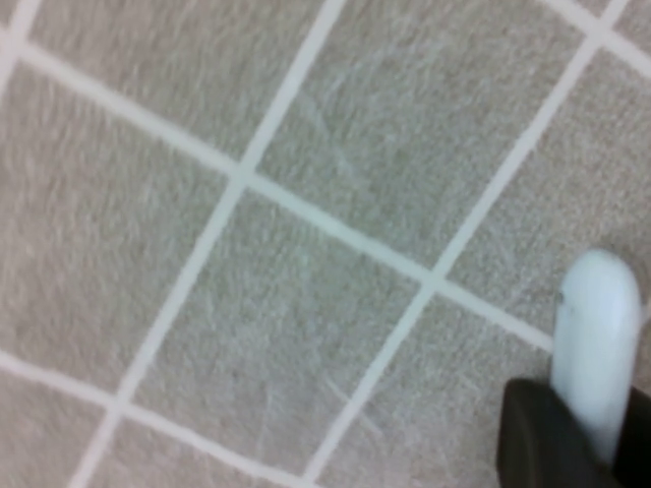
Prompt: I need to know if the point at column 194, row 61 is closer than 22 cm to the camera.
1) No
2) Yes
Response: 2

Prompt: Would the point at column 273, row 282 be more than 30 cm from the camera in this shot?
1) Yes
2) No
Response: 2

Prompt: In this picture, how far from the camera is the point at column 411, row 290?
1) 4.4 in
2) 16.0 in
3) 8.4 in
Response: 1

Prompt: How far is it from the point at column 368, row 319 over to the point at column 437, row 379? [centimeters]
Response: 1.9 cm

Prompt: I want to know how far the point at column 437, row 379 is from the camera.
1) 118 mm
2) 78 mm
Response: 1

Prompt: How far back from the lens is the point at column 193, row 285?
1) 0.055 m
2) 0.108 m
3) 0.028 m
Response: 2

